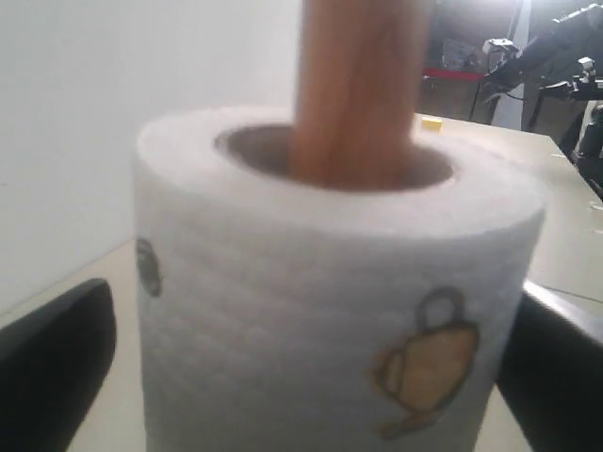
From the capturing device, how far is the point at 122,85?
49.6cm

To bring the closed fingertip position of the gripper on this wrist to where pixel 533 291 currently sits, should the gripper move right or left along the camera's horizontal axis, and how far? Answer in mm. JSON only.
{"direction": "right", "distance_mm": 51}

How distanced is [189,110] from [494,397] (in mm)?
486

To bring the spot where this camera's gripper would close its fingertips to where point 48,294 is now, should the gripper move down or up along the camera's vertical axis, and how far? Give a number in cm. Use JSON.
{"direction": "down", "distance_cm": 5.7}

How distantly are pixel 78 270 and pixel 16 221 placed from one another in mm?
110

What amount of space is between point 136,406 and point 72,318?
30.6cm

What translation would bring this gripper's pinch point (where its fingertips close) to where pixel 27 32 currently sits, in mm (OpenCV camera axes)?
(-222, -172, 260)

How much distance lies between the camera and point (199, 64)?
2.033 feet

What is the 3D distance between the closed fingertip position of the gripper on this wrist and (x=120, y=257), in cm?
48.5

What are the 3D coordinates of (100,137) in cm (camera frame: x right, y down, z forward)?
(-20.7, -7.0, 48.6)

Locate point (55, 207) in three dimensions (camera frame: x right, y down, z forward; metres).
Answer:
(-0.238, 0.003, 0.455)

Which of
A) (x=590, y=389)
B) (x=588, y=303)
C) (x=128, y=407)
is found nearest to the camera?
(x=590, y=389)

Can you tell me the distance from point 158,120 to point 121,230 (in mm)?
141

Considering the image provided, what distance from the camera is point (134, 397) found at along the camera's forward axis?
364mm

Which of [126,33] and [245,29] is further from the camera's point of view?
[245,29]

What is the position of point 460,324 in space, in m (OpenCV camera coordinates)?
(0.027, 0.020, 0.077)

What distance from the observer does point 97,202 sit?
0.509m

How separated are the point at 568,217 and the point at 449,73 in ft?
7.643

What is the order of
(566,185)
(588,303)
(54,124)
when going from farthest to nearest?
1. (566,185)
2. (588,303)
3. (54,124)

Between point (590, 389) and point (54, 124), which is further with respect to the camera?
point (54, 124)

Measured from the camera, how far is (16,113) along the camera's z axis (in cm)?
39.0

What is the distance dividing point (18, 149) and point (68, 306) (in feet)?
1.201

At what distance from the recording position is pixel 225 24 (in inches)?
25.83

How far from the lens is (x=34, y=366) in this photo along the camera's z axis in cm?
8.1

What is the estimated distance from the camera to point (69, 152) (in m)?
0.453

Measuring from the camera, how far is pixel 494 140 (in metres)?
1.515

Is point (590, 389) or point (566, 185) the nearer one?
point (590, 389)
